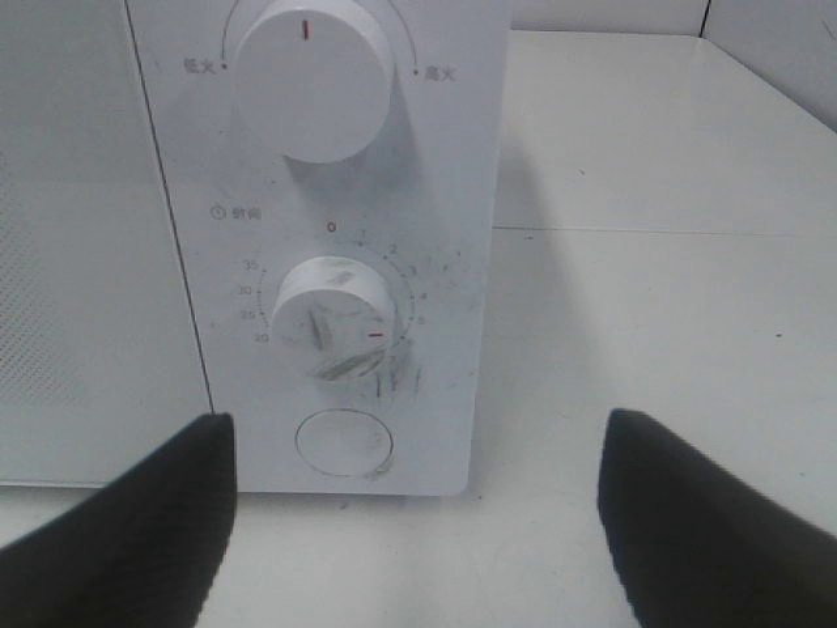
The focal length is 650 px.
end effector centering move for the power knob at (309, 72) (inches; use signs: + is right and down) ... (-0.9, -2.5)
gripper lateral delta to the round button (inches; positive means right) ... -1.0
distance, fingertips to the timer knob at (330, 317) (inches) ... 3.0
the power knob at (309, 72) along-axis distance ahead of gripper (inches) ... 2.3
